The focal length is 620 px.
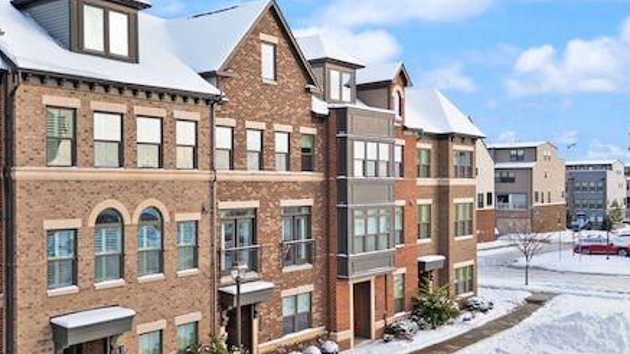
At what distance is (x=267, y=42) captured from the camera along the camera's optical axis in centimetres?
2370

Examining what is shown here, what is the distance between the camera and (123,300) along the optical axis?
17.8 metres

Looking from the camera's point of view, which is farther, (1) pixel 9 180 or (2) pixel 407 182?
(2) pixel 407 182

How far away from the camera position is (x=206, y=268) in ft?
67.6

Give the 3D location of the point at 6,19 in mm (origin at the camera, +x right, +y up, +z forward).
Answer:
(-8909, 4569, 17435)

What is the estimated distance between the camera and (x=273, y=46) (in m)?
24.0

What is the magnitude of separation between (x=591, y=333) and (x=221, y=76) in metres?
20.4

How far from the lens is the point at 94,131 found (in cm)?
1717

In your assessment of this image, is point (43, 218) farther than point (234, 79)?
No

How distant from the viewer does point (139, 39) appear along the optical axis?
69.2ft

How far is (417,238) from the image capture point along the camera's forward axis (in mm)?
32238

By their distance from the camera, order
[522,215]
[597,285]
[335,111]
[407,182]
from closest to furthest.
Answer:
[335,111]
[407,182]
[597,285]
[522,215]

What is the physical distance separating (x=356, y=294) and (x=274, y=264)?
599cm

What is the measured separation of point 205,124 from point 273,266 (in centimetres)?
644

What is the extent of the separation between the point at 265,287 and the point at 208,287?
2.48 metres

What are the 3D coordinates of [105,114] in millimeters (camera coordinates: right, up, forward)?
(-6013, 1808, 17538)

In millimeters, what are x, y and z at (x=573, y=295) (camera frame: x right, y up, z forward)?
(16008, -7422, 40037)

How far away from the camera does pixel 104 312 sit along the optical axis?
16894 millimetres

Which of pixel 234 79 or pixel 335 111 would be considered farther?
pixel 335 111

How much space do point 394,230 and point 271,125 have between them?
8682 millimetres

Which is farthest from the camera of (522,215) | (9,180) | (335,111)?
(522,215)

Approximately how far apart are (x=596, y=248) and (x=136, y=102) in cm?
5566

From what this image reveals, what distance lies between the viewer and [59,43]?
17787 millimetres
